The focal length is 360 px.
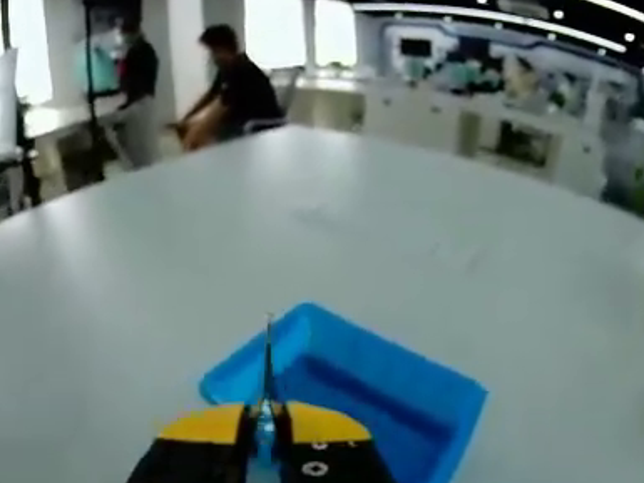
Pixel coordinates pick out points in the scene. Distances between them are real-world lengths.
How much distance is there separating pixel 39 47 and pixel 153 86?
204.8 centimetres

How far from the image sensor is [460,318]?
1.220 feet

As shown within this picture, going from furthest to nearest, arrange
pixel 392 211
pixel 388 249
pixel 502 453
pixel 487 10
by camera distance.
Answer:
pixel 487 10
pixel 392 211
pixel 388 249
pixel 502 453

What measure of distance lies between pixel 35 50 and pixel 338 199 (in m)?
4.052

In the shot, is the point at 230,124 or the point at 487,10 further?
the point at 487,10

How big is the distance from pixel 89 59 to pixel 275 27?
387.6 centimetres

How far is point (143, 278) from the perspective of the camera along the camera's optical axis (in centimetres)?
39.9

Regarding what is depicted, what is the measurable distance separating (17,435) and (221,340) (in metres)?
0.220

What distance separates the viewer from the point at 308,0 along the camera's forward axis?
15.393 feet

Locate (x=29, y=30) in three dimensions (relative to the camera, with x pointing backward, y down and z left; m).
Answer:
(-2.286, -2.276, 2.990)

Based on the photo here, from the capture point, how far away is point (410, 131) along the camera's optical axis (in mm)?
2516

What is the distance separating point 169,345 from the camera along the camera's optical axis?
31.0 cm

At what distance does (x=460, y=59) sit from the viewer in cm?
436.9

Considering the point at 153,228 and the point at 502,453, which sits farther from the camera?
the point at 153,228

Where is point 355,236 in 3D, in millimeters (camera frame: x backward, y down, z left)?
(-522, -7, -49)

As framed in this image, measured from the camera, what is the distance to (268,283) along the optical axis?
412 millimetres

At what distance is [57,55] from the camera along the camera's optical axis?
2.707 meters

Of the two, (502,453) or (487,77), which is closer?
(502,453)

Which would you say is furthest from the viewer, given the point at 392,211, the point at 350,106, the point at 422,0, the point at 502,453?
the point at 422,0

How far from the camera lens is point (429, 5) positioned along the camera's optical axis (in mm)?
4466

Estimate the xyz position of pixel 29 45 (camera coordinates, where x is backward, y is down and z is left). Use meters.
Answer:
(-2.371, -2.120, 3.013)

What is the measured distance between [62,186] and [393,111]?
100.59 inches
